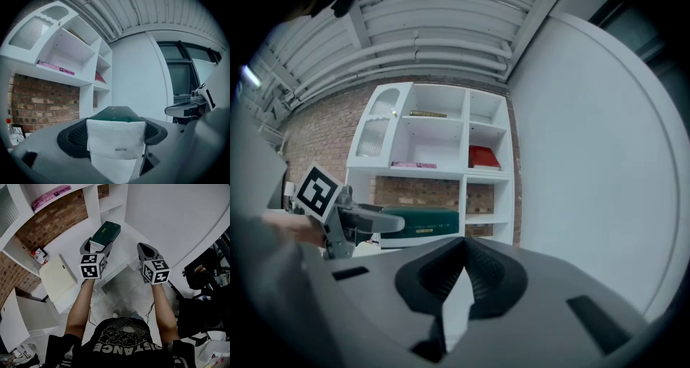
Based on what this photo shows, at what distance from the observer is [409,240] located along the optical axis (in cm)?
16.9

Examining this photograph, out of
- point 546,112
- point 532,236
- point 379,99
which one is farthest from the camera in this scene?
point 532,236

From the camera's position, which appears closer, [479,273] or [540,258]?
[540,258]

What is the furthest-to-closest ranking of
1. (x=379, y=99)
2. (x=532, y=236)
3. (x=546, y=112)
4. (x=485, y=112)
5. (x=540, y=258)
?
(x=485, y=112) > (x=532, y=236) > (x=546, y=112) > (x=379, y=99) > (x=540, y=258)

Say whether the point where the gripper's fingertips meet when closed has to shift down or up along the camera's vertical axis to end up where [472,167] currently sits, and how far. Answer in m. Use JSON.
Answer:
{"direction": "up", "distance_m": 0.149}

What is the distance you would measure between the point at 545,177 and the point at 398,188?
1143mm

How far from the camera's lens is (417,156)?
773mm

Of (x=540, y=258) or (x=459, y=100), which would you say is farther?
(x=459, y=100)

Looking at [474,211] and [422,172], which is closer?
[422,172]

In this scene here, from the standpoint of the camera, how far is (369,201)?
2.418 feet

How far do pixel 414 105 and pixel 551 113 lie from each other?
3.451 feet

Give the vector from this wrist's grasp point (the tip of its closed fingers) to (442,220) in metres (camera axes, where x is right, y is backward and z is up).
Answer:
(-0.032, -0.097, -0.018)

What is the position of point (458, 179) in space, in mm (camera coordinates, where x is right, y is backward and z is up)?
(-35, -777, 32)

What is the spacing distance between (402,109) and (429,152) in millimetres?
358

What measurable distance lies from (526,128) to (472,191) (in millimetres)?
797

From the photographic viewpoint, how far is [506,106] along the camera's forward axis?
0.687 metres

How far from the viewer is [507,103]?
107.9 centimetres

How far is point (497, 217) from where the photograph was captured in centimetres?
73.1

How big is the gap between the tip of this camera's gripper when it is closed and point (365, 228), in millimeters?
138

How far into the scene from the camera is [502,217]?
0.634 m

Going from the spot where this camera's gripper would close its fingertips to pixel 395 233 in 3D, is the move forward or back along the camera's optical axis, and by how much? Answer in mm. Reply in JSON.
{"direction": "forward", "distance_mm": 53}

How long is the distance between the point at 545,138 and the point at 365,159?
1207 millimetres

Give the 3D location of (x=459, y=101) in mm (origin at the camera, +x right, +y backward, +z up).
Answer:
(-28, -759, 669)

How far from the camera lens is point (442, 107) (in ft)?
2.680

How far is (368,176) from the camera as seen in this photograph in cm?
65.6

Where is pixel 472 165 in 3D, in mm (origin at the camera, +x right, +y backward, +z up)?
(57, -644, 109)

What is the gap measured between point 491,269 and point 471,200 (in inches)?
32.07
